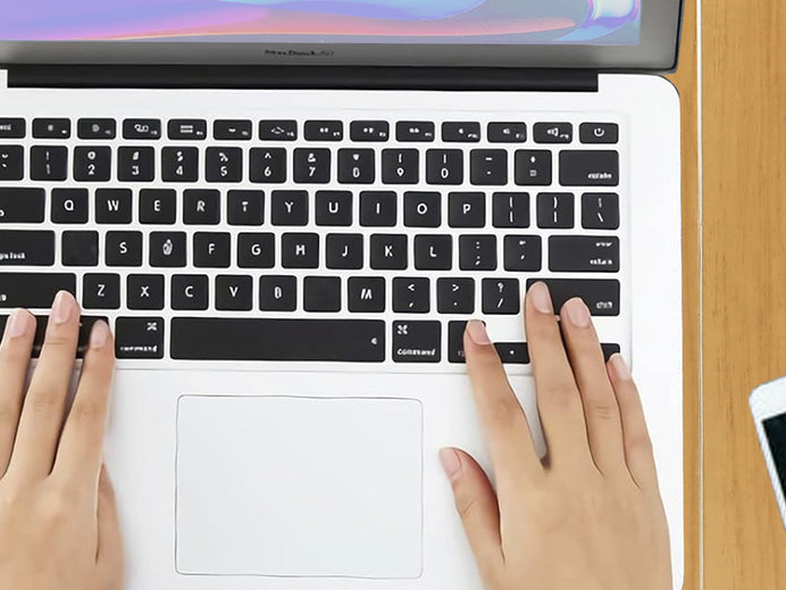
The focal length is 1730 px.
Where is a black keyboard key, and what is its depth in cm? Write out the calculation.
Location: (277, 341)
Edges: (169, 341), (382, 341)
Size in the image = 382 - 169 = 213 px
True size ≈ 9.3 cm
Distance = focal length * true size / size in the image = 1730 * 9.3 / 213 = 75.5 cm
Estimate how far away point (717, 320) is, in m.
0.777
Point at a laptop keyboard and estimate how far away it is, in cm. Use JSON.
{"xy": [302, 234], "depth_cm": 76.3}
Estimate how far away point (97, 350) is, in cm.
76.1
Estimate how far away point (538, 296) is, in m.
0.758
